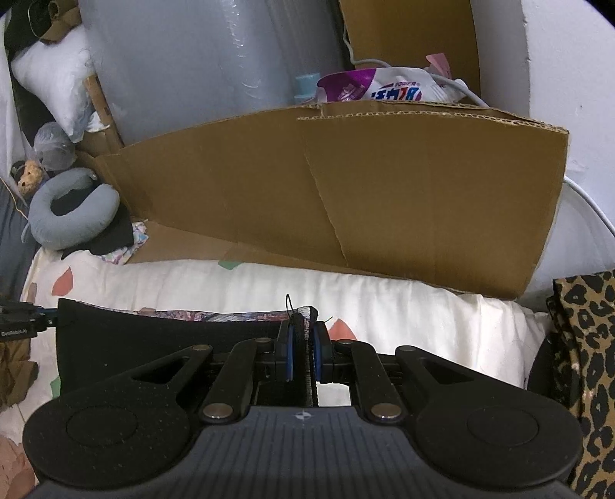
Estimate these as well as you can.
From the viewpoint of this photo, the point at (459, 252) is 25.8 cm away.
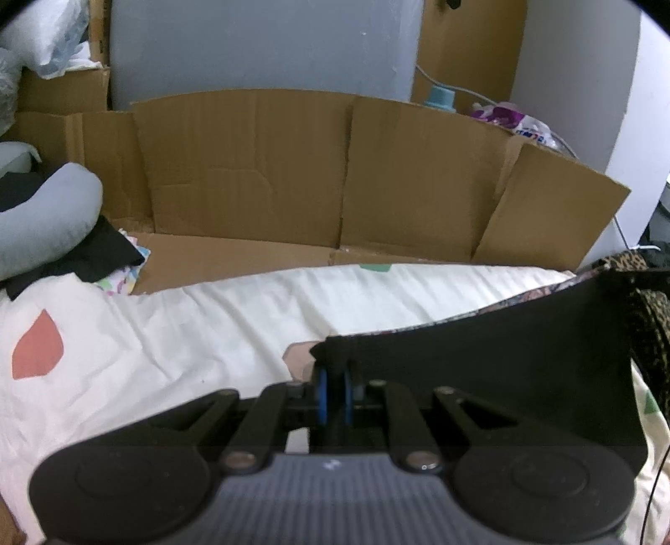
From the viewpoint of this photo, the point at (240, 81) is 34.5 cm away.
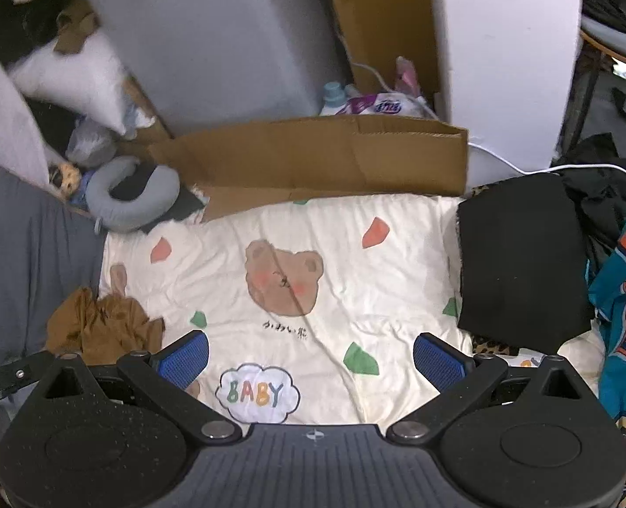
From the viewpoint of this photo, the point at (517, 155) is 57.0 cm away.
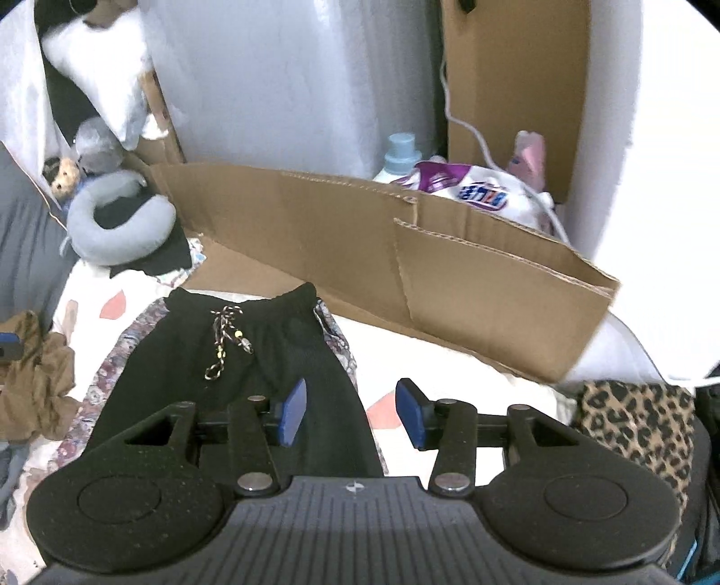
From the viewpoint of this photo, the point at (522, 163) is 35.6 cm away.
